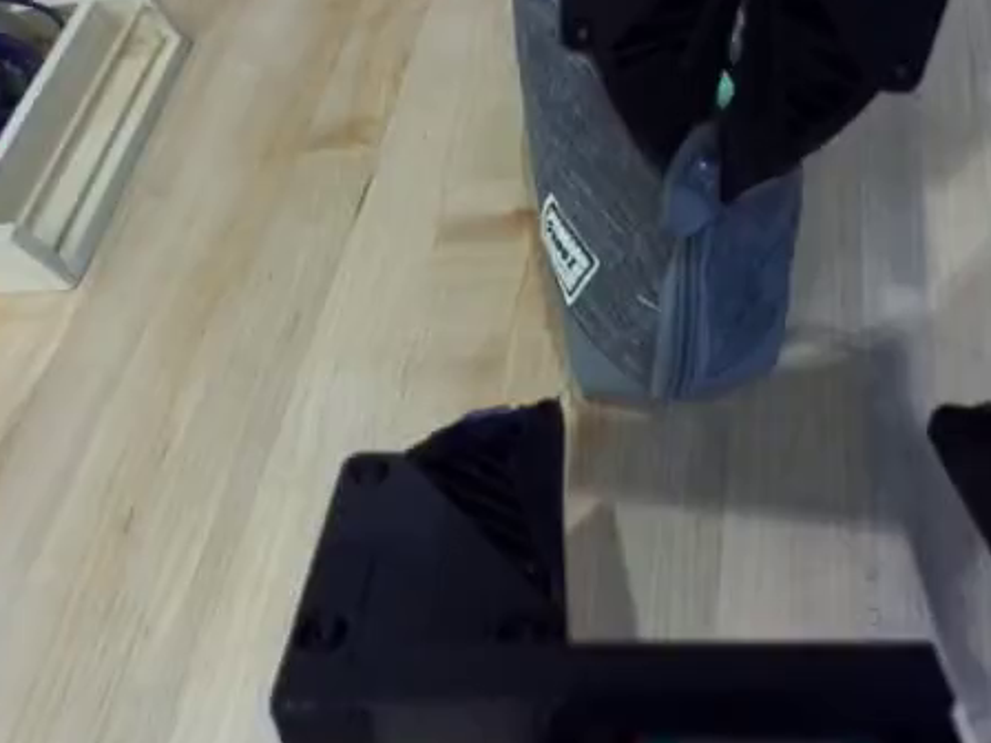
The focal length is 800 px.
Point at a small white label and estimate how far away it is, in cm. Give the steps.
Pixel: (569, 255)
Edges: (548, 196), (583, 286)
Size in the image = √((583 − 548)² + (286 − 196)²) = 97 px
Actual size ≈ 3.2 cm
Distance = focal length × actual size ÷ size in the image = 800 × 3.2 ÷ 97 = 26.4 cm
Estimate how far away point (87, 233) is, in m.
0.409
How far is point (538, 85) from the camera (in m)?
0.251
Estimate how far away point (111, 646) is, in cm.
30.0
